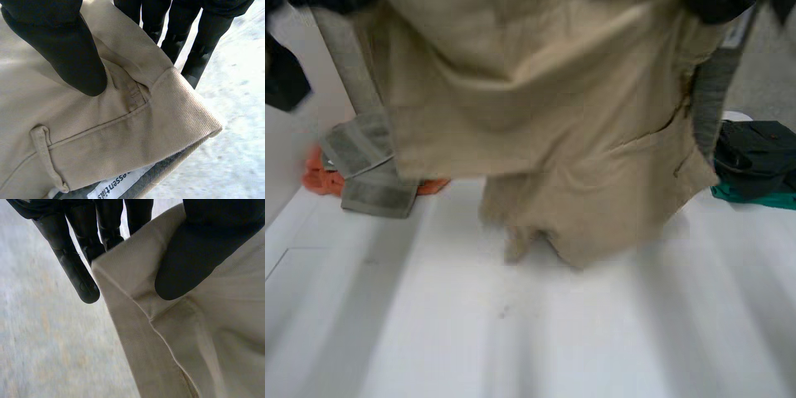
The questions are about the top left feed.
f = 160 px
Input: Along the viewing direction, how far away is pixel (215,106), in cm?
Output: Measured from the camera, pixel (215,106) is 64.9 cm away.
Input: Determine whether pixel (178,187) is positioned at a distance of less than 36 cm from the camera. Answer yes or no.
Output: No.
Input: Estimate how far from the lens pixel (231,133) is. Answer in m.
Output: Looking through the camera, pixel (231,133) is about 0.608 m away.
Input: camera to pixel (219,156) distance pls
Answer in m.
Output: The estimated depth of pixel (219,156) from the camera is 0.595 m.
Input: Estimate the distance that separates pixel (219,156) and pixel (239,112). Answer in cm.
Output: The segment joining pixel (219,156) and pixel (239,112) has a length of 18.7 cm.
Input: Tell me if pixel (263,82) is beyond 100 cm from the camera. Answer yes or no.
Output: No.
